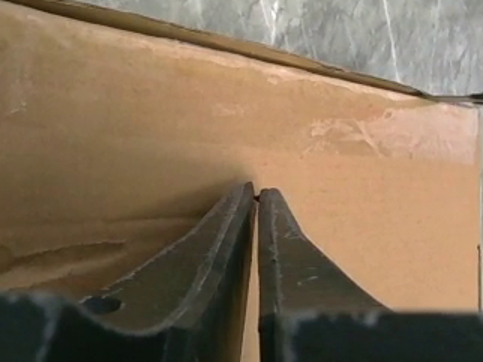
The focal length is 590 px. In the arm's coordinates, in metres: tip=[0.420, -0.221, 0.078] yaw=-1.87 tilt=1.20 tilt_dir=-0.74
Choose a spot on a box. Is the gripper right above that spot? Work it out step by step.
Box: at (11, 137)
Spot straight below the gripper: (109, 198)
Gap right in the picture ≈ -0.055 m
Gap up in the picture ≈ 0.012 m
Picture right, in the arm's axes = (cos(yaw), sin(yaw)) = (cos(-1.87), sin(-1.87)) = (-0.295, -0.956)
Picture up, in the arm's axes = (-sin(yaw), cos(yaw)) = (0.956, -0.295)
Move = gap right × picture right + gap up × picture up = -0.055 × (-0.295, -0.956) + 0.012 × (0.956, -0.295) = (0.028, 0.049) m
New position = tip + move = (0.420, -0.221) + (0.028, 0.049) = (0.448, -0.172) m
Distance to move = √(0.028² + 0.049²) = 0.056 m
Lined up (within 0.02 m)? 0.056 ≥ 0.02, so no
